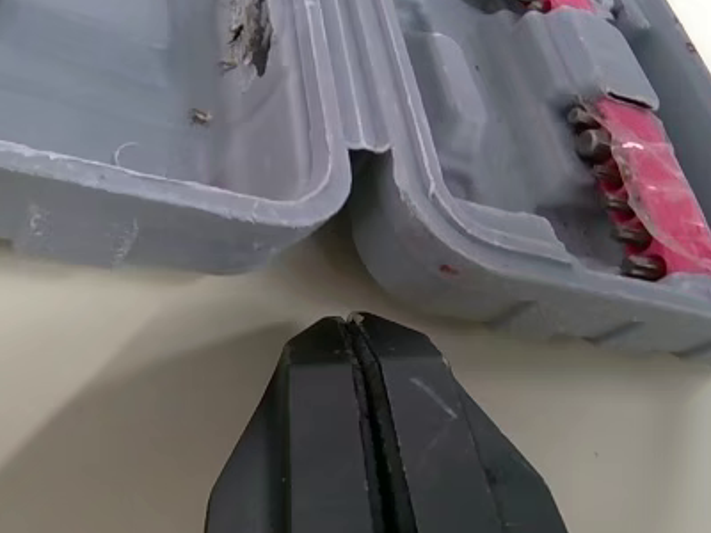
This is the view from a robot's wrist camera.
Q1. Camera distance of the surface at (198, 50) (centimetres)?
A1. 12.4 centimetres

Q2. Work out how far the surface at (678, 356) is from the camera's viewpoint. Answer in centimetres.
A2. 14.6 centimetres

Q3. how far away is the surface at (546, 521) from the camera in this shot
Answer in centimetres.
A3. 6.4 centimetres

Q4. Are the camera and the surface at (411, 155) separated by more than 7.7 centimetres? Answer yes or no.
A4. yes

